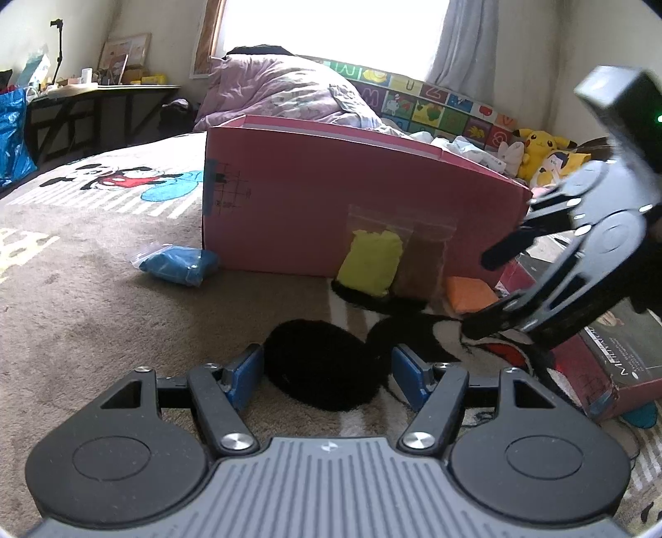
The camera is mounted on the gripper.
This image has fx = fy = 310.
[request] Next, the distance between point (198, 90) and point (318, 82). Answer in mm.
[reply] 815 millimeters
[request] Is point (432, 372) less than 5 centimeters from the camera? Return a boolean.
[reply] false
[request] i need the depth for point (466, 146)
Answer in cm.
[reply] 128 centimeters
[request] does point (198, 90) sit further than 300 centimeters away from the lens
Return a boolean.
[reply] false
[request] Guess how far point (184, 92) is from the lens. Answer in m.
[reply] 1.42 meters
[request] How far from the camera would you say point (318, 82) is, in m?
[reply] 1.09 meters
